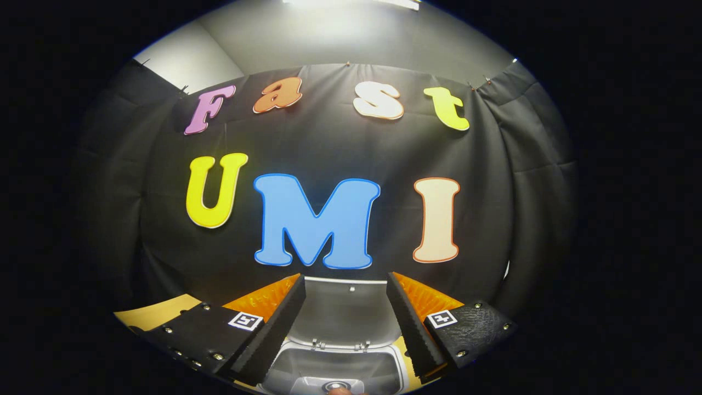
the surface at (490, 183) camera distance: 47 cm
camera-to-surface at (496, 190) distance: 46 cm
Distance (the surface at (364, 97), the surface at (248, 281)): 79 cm
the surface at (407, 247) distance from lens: 45 cm
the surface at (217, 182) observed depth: 47 cm
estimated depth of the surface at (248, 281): 43 cm
